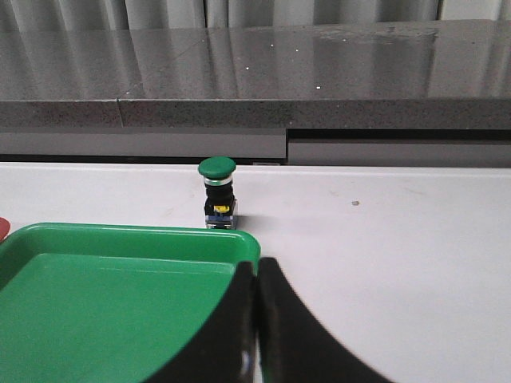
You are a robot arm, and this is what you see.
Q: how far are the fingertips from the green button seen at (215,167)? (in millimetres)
281 mm

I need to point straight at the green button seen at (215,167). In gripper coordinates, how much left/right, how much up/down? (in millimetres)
left 42 mm, down 53 mm

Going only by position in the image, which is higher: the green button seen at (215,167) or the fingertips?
the green button seen at (215,167)

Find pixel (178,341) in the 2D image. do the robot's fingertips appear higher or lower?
higher

